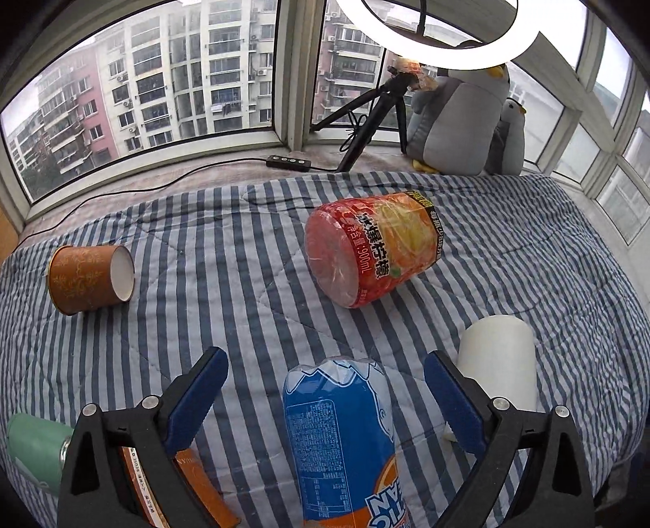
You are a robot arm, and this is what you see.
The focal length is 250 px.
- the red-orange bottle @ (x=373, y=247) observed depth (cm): 15
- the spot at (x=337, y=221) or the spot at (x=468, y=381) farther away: spot at (x=337, y=221)
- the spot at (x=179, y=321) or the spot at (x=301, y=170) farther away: spot at (x=301, y=170)
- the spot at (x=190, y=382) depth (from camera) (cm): 7
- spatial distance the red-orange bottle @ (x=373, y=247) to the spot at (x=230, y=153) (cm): 34
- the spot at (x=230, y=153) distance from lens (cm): 36
